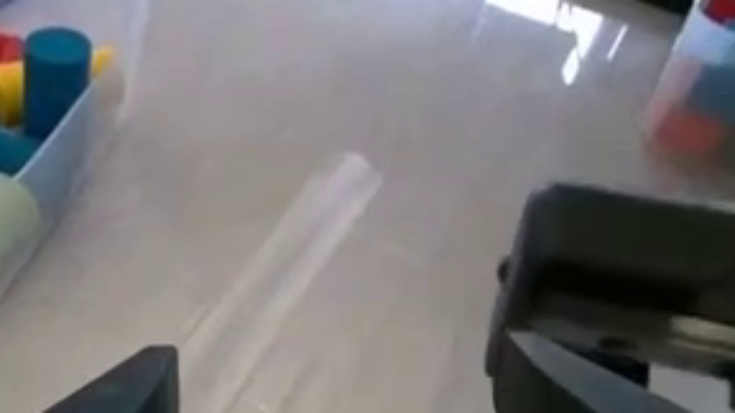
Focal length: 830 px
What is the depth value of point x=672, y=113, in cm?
49.0 centimetres.
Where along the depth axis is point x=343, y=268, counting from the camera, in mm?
375 millimetres.
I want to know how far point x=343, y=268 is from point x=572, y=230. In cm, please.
24.4 centimetres.
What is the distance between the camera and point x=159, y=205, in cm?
37.8 centimetres.
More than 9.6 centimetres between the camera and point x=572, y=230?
Yes.
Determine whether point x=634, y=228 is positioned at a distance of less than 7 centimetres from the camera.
No.
